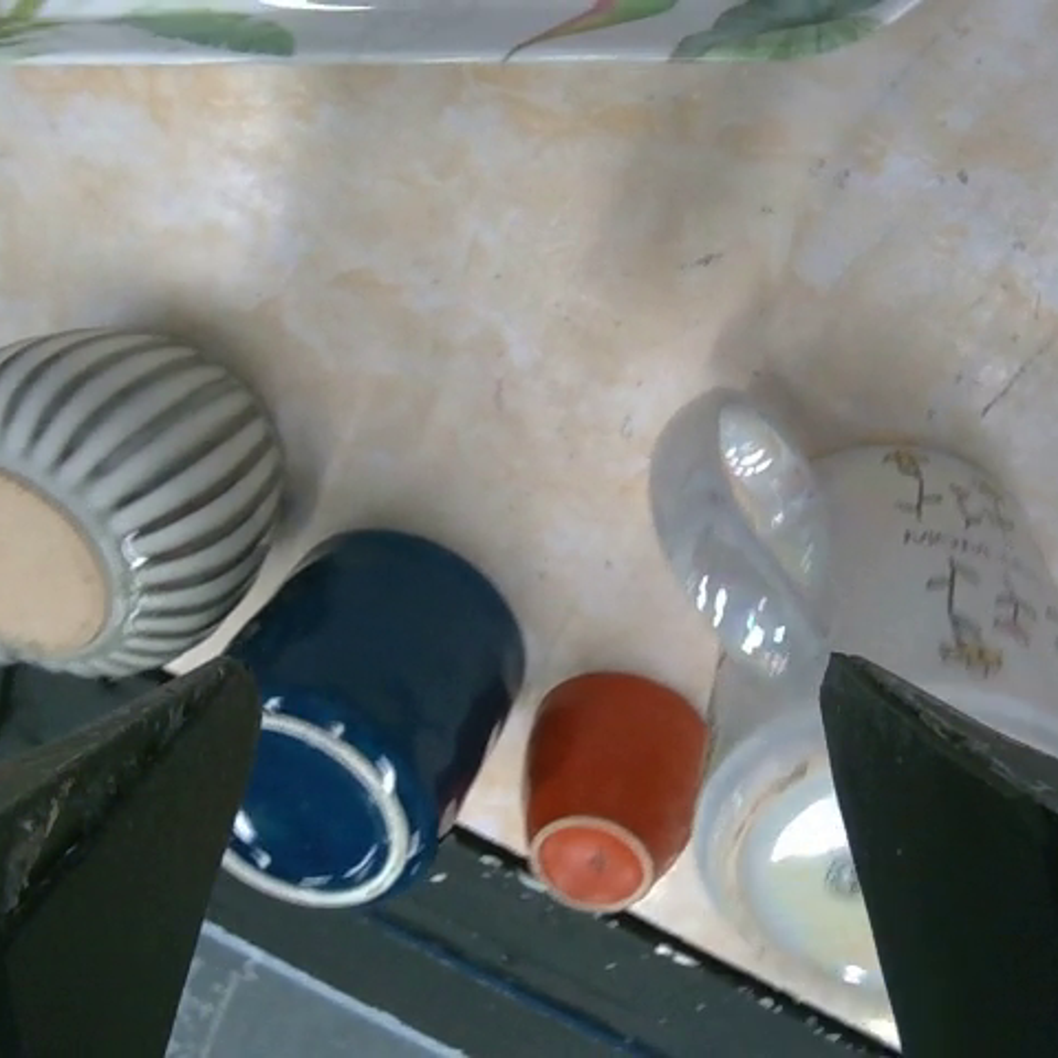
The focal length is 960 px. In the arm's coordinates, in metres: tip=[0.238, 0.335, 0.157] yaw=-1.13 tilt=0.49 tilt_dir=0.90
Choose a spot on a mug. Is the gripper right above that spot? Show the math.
Mug: at (378, 649)
Where the gripper would land: (657, 406)
Offset right in the image ≈ -0.069 m
Offset up in the image ≈ -0.060 m
Image right, in the arm's axes = (cos(yaw), sin(yaw)) = (cos(-1.13), sin(-1.13)) = (0.427, -0.904)
Image up, in the arm's axes = (-sin(yaw), cos(yaw)) = (0.904, 0.427)
Move = offset right * image right + offset up * image up = -0.069 * (0.427, -0.904) + (-0.060) * (0.904, 0.427) = (-0.084, 0.037) m
Goal = tip + move = (0.238, 0.335) + (-0.084, 0.037) = (0.154, 0.372) m
Length of the move = sqrt((-0.084)^2 + 0.037^2) = 0.092 m
Lined up (within 0.02 m)? 0.092 >= 0.02, so no
